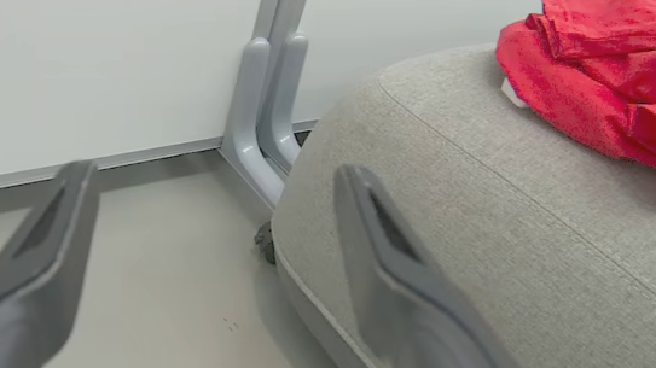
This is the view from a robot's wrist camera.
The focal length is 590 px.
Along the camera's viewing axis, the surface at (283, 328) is 70.6 centimetres out.
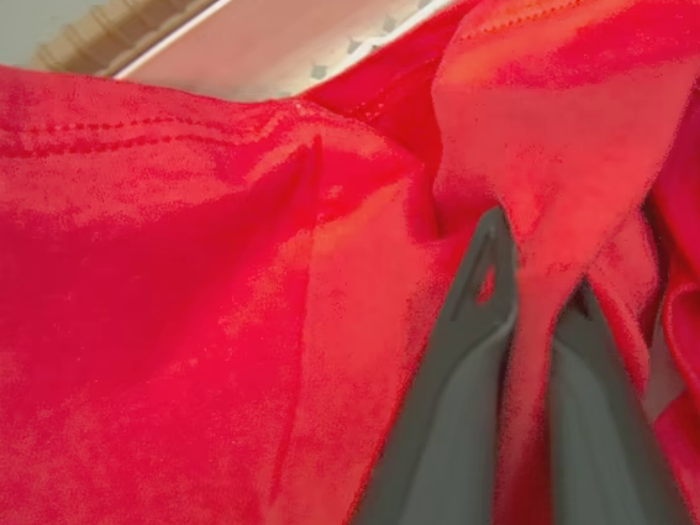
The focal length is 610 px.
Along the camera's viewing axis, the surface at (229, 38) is 15.4 centimetres out.
